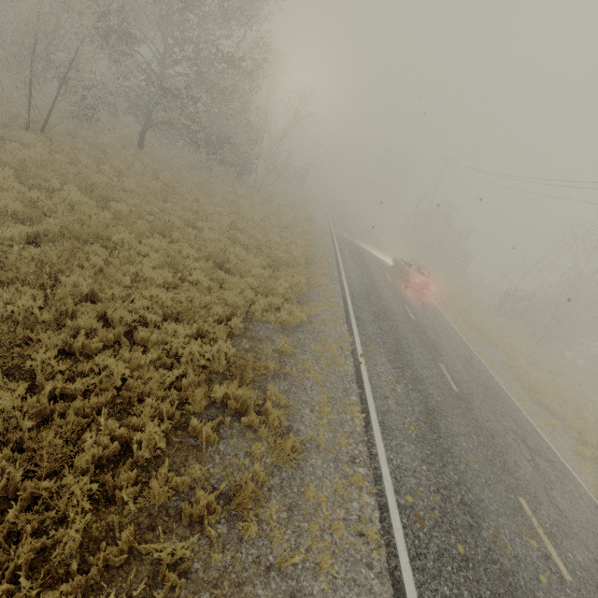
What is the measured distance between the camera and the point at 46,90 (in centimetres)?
1994

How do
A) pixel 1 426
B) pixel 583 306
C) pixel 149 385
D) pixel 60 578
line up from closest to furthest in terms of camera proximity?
pixel 60 578 → pixel 1 426 → pixel 149 385 → pixel 583 306

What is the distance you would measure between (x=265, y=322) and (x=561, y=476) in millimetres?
9534

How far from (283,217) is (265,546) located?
64.7 feet

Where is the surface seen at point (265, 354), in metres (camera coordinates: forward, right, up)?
(7.63, -0.85, -1.42)

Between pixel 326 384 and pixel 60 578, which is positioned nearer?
pixel 60 578

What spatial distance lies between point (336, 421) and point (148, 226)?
9.07 metres

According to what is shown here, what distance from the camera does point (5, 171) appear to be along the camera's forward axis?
8984mm

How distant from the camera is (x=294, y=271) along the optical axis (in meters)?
12.2

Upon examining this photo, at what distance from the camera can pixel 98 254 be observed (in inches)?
308

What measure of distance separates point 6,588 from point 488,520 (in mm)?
7342

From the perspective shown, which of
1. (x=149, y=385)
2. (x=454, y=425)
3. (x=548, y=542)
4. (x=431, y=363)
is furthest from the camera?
(x=431, y=363)

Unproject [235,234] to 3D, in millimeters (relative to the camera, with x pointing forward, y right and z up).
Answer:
(13578, -2864, 2907)

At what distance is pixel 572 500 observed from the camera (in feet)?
25.6

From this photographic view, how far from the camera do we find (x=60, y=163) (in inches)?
421

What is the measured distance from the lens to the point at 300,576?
398 cm

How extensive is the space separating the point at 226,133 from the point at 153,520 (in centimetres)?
2541

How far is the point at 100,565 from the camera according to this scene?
3.25 m

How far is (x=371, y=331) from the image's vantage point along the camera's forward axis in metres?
11.3

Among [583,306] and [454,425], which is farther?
[583,306]

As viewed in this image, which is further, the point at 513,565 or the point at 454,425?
the point at 454,425
